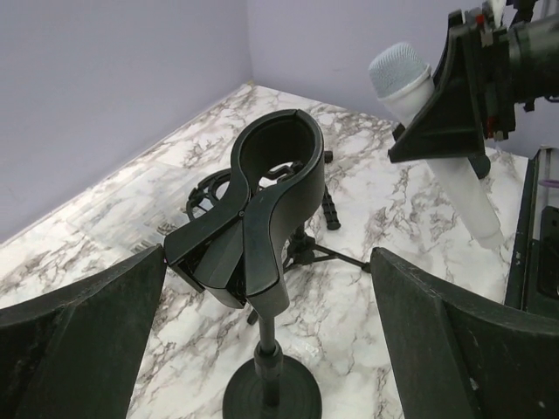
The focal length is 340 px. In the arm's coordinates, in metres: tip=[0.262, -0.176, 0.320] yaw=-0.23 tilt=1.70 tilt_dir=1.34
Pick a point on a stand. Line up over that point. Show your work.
Stand: at (272, 386)
Going straight down, the gripper lands at: (267, 256)
Gap right in the image ≈ -0.010 m
Gap up in the image ≈ 0.031 m, after correcting for the viewing angle (in raw pixels, the point is below the landing spot)
Image right, in the arm's axes = (cos(yaw), sin(yaw)) = (cos(-0.23), sin(-0.23)) = (0.974, -0.228)
Image up, in the arm's axes = (-sin(yaw), cos(yaw)) = (0.228, 0.974)
Move = gap right * image right + gap up * image up = -0.010 * (0.974, -0.228) + 0.031 * (0.228, 0.974) = (-0.003, 0.032) m
New position = tip + move = (0.262, -0.176) + (-0.003, 0.032) = (0.259, -0.144) m
Length of the move = sqrt((-0.003)^2 + 0.032^2) = 0.032 m
Already lined up (within 0.02 m)? 0.032 >= 0.02, so no
